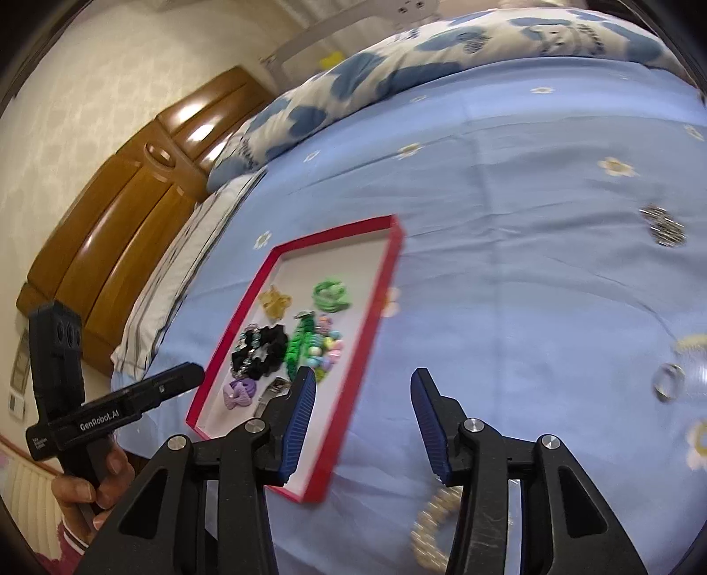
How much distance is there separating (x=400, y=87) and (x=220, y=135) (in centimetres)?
96.1

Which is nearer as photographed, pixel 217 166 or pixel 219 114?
pixel 217 166

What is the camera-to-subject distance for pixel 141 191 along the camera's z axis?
77.5 centimetres

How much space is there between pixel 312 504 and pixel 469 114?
593 mm

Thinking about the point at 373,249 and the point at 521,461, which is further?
the point at 373,249

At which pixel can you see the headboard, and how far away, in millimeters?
(133, 220), 759 millimeters

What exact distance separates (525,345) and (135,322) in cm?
85.2

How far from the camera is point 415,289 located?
9.72 inches

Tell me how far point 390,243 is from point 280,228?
0.294 m

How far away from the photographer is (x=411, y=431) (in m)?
0.173

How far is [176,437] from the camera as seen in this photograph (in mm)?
64

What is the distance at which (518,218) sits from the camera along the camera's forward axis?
0.224 metres

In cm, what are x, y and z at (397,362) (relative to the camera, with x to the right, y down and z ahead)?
(3.1, 4.6, 21.3)

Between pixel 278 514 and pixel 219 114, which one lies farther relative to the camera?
pixel 219 114

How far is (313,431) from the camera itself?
21.1 centimetres

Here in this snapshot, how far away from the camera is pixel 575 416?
0.389 ft

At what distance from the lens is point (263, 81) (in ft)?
4.044

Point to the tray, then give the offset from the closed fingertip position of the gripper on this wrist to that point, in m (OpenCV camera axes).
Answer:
(371, 318), offset (0.010, -0.025, 0.100)

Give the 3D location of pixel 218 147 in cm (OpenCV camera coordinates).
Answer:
(-69.6, -77.4, 104.9)
